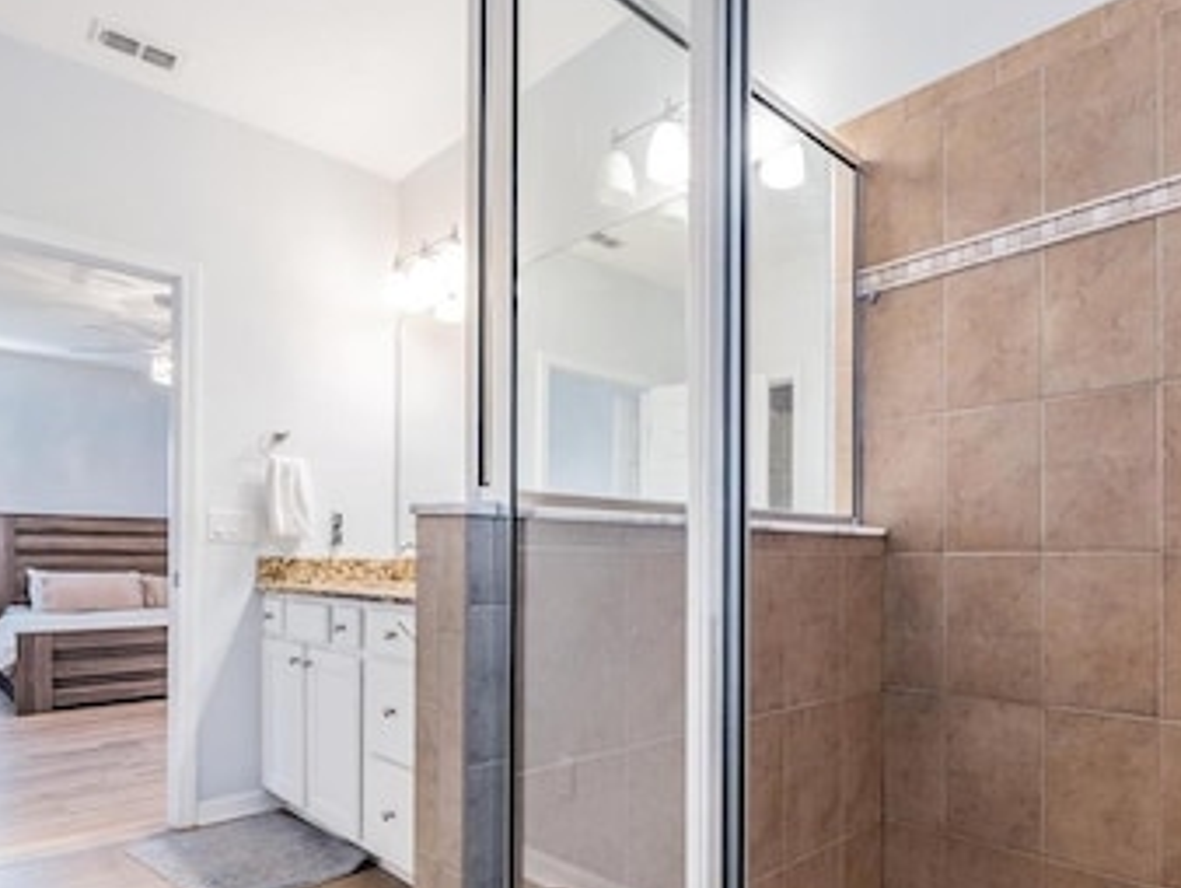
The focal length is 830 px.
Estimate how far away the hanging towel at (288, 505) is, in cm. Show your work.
Endpoints: (286, 454), (294, 545)
Physical size ≈ 33.9 cm
Apparent size = sqrt((294 - 286)^2 + (545 - 454)^2) = 91 px
Depth = focal length * physical size / apparent size = 830 * 33.9 / 91 = 309.2 cm
